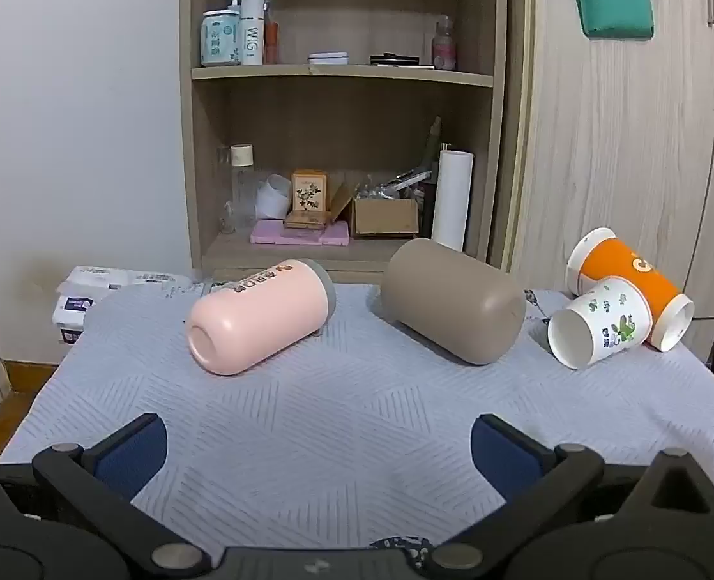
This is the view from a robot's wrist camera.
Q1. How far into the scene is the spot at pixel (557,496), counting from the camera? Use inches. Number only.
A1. 2.9

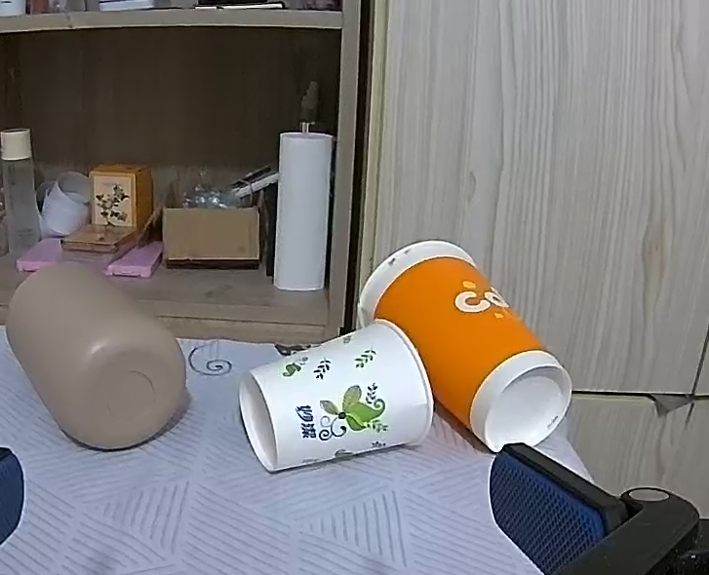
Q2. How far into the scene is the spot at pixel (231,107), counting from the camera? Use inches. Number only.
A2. 38.2

